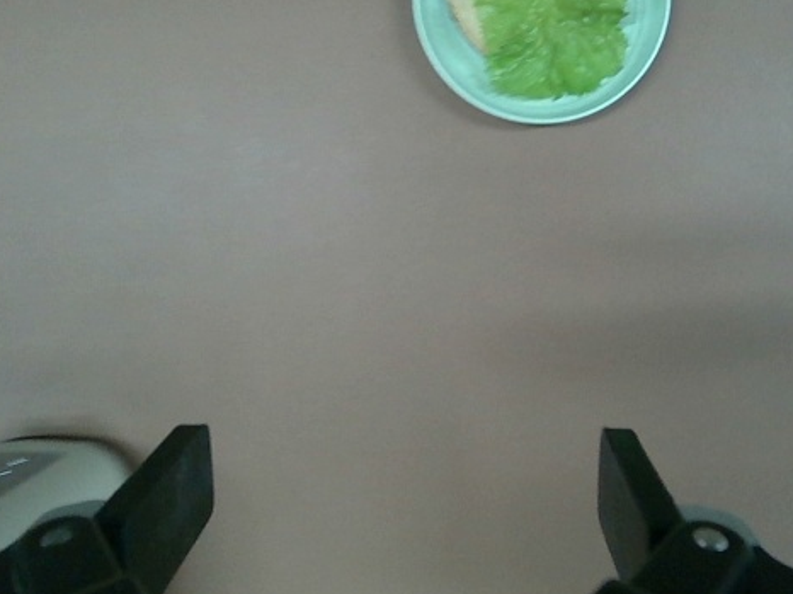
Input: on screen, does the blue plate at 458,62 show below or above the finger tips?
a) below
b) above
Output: b)
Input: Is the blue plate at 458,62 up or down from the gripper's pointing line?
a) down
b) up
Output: b)
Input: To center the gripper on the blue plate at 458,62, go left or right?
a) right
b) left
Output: a)
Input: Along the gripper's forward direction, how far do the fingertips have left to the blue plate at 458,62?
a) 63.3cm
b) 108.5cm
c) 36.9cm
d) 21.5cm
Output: c)
